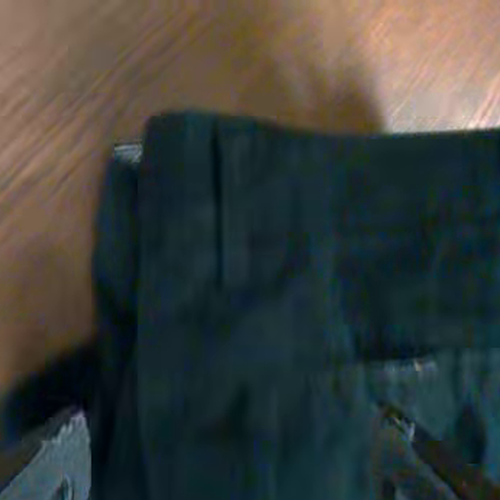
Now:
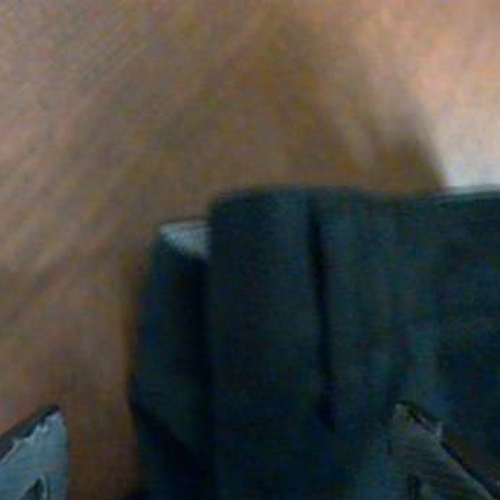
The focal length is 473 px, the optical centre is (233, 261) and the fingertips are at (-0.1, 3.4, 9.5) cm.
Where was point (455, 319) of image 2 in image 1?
[353, 235]
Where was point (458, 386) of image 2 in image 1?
[351, 289]
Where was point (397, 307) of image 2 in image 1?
[298, 219]
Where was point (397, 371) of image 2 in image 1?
[290, 265]
